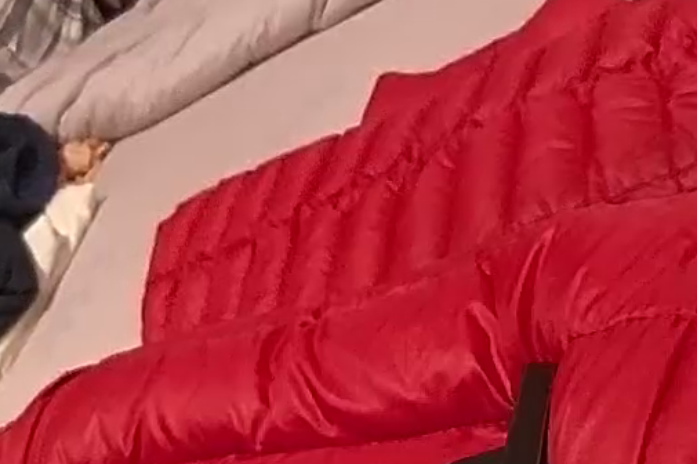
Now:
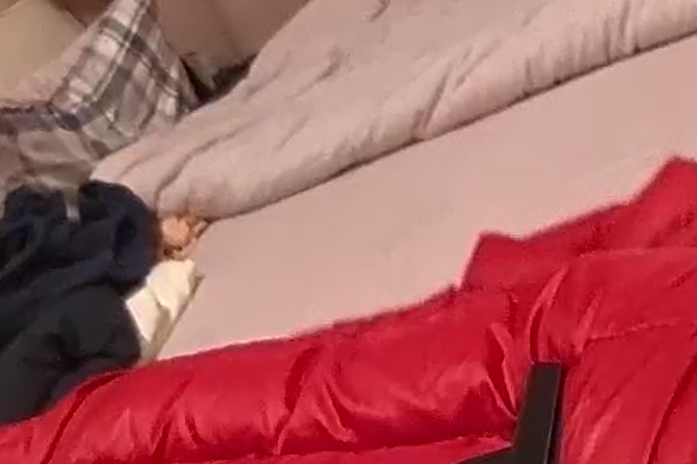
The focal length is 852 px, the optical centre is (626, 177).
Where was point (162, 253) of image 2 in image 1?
[63, 180]
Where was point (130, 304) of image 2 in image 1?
[27, 235]
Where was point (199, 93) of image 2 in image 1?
[104, 13]
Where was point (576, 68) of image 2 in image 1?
out of view
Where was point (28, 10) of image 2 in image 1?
out of view
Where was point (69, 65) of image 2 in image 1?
out of view
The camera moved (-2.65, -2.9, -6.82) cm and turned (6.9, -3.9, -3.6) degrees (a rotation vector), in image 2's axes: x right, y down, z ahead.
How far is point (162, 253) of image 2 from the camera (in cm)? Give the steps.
Match in image 1: (63, 180)
Lens distortion: too large to triangulate
Estimated depth ≈ 100.9 cm
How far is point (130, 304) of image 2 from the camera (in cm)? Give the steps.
Match in image 1: (27, 235)
Lens distortion: too large to triangulate
Estimated depth ≈ 82.6 cm
